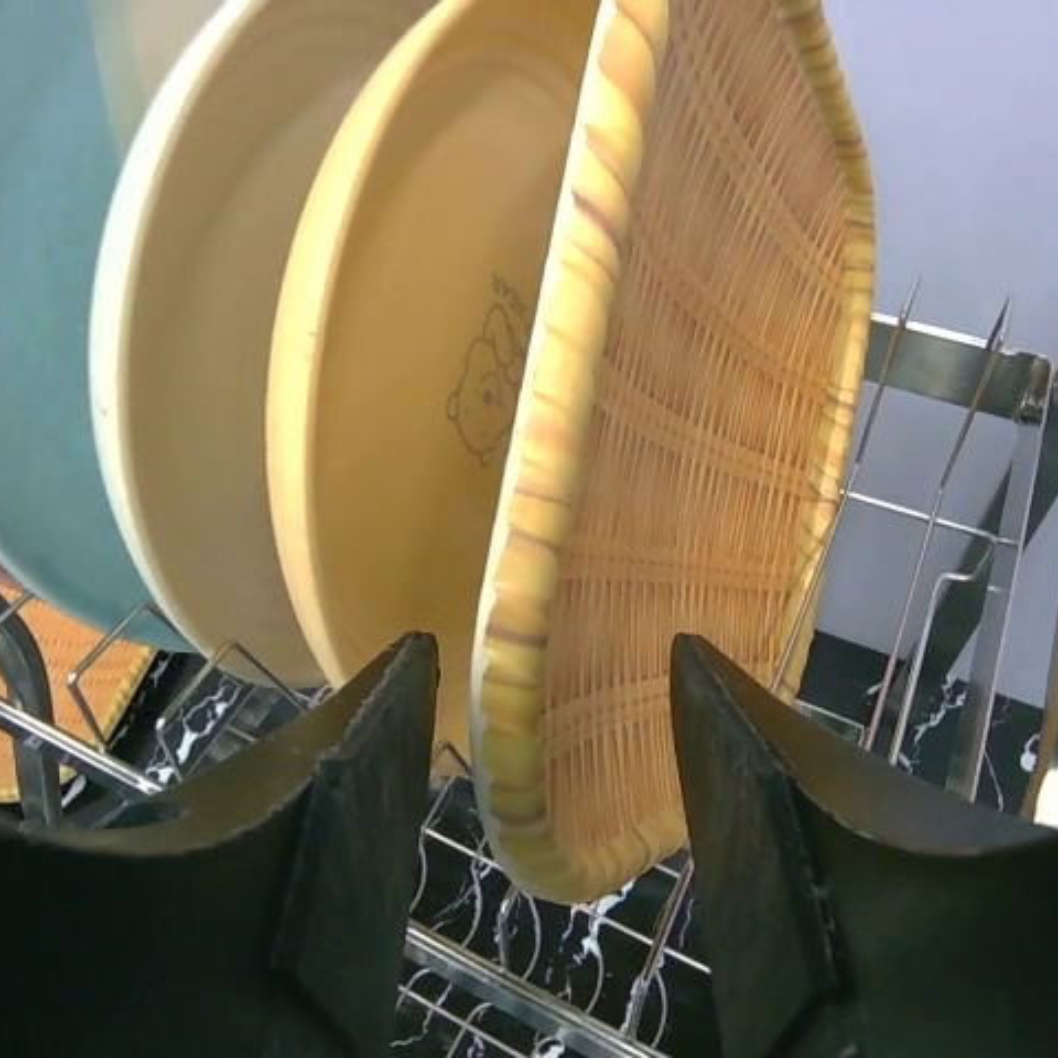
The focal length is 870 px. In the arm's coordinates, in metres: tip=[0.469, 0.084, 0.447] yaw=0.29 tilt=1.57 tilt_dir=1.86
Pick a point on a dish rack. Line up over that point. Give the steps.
Dish rack: pixel (516, 979)
Spot straight below the gripper: (551, 650)
Offset right in the image ≈ -0.010 m
Offset up in the image ≈ -0.036 m
Image right, in the arm's axes = (cos(yaw), sin(yaw)) = (cos(0.29), sin(0.29)) = (0.958, 0.286)
Image up, in the arm's axes = (-sin(yaw), cos(yaw)) = (-0.286, 0.958)
Move = offset right · image right + offset up · image up = -0.010 · (0.958, 0.286) + (-0.036) · (-0.286, 0.958) = (0.001, -0.037) m
Goal = tip + move = (0.469, 0.084) + (0.001, -0.037) = (0.470, 0.047) m
Length of the move = √(0.001² + (-0.037)²) = 0.037 m
Already lined up (within 0.02 m)? 0.037 ≥ 0.02, so no
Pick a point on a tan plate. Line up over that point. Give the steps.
Tan plate: pixel (417, 254)
Spot straight below the gripper: (551, 650)
Offset right in the image ≈ -0.028 m
Offset up in the image ≈ 0.085 m
Image right, in the arm's axes = (cos(yaw), sin(yaw)) = (cos(0.29), sin(0.29)) = (0.958, 0.286)
Image up, in the arm's axes = (-sin(yaw), cos(yaw)) = (-0.286, 0.958)
Move = offset right · image right + offset up · image up = -0.028 · (0.958, 0.286) + 0.085 · (-0.286, 0.958) = (-0.051, 0.073) m
Goal = tip + move = (0.469, 0.084) + (-0.051, 0.073) = (0.418, 0.157) m
Length of the move = √((-0.051)² + 0.073²) = 0.089 m
Already lined up (within 0.02 m)? 0.089 ≥ 0.02, so no
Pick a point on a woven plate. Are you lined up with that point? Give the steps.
Woven plate: pixel (688, 397)
Spot straight below the gripper: (551, 650)
Offset right in the image ≈ 0.031 m
Offset up in the image ≈ 0.070 m
Image right, in the arm's axes = (cos(yaw), sin(yaw)) = (cos(0.29), sin(0.29)) = (0.958, 0.286)
Image up, in the arm's axes = (-sin(yaw), cos(yaw)) = (-0.286, 0.958)
Move = offset right · image right + offset up · image up = 0.031 · (0.958, 0.286) + 0.070 · (-0.286, 0.958) = (0.010, 0.076) m
Goal = tip + move = (0.469, 0.084) + (0.010, 0.076) = (0.479, 0.160) m
Length of the move = √(0.010² + 0.076²) = 0.077 m
Lined up (within 0.02 m)? 0.077 ≥ 0.02, so no
